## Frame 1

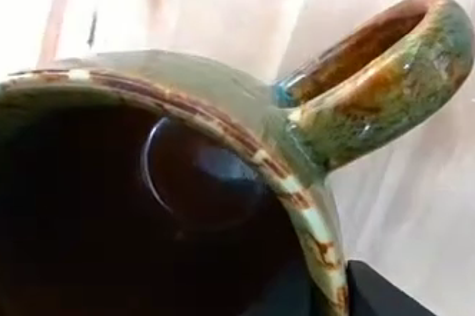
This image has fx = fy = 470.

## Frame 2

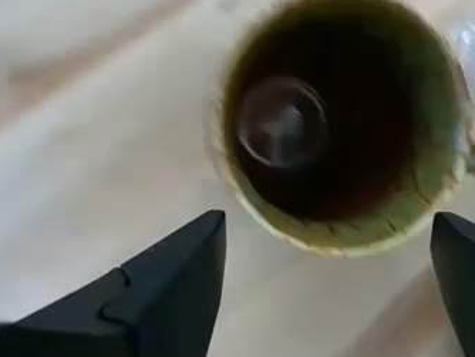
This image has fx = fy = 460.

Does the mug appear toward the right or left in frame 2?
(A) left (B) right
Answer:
B
